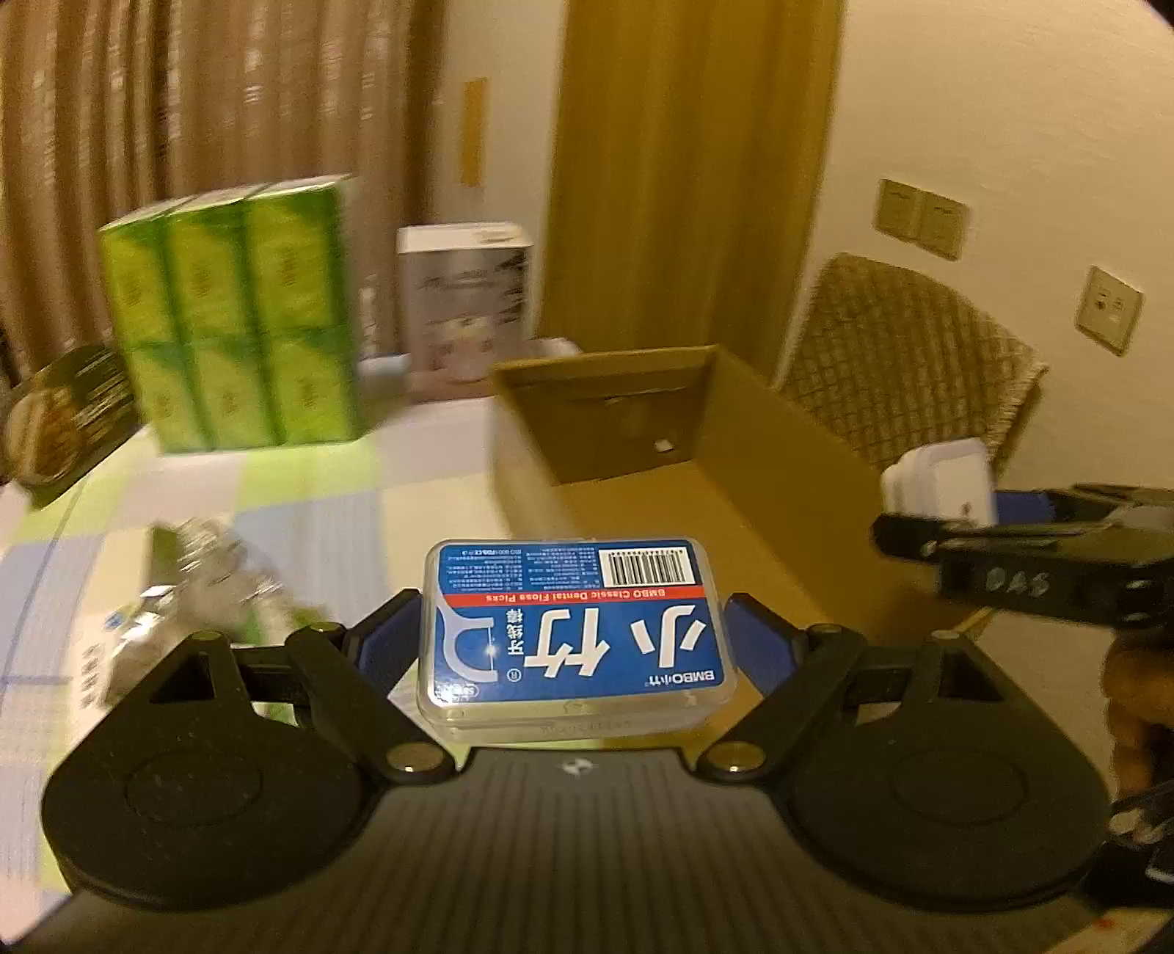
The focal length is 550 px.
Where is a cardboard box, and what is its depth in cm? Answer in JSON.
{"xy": [462, 276], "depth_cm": 53.2}
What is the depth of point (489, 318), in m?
0.569
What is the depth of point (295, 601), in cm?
36.3
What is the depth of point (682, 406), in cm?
50.3
